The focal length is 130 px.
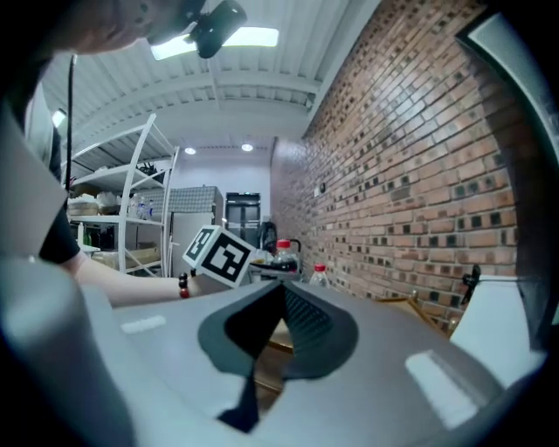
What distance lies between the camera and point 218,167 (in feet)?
18.57

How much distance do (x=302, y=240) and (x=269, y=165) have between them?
5.02 meters

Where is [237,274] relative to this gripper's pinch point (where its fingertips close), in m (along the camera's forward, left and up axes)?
(0.060, 0.052, -0.024)

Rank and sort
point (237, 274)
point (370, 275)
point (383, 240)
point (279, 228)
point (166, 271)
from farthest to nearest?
point (279, 228), point (166, 271), point (370, 275), point (383, 240), point (237, 274)

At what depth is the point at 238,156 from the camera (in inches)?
230.60

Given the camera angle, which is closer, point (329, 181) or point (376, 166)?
point (376, 166)

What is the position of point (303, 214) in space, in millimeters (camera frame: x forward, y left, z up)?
(1990, -354, 54)

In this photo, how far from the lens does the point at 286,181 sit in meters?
3.13

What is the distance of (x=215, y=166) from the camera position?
5640 mm

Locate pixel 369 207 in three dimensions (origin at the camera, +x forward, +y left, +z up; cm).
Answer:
(75.2, -57.3, 6.7)

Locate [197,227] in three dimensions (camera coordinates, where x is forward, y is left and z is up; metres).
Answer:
(2.195, 1.509, -0.176)

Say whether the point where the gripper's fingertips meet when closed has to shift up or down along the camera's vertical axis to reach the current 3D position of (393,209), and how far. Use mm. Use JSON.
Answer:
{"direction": "up", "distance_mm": 95}

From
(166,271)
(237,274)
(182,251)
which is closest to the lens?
(237,274)

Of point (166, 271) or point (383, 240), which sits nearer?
point (383, 240)

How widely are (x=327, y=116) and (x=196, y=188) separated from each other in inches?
96.92

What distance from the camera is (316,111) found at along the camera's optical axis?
4.539ft

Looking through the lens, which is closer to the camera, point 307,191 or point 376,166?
point 376,166

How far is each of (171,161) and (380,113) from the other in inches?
81.97

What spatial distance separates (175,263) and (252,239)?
146.43 inches

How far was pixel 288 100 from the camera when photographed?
163.8 cm

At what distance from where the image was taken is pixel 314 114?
1462mm

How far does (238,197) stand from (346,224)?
5496 millimetres

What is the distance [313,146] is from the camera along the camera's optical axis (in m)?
1.59

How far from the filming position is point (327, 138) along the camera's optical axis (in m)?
1.23

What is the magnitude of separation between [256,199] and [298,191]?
3937 mm

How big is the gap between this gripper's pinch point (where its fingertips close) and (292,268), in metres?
0.17

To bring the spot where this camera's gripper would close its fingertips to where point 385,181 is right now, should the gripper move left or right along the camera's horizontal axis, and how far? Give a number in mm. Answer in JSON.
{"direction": "right", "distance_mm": 604}
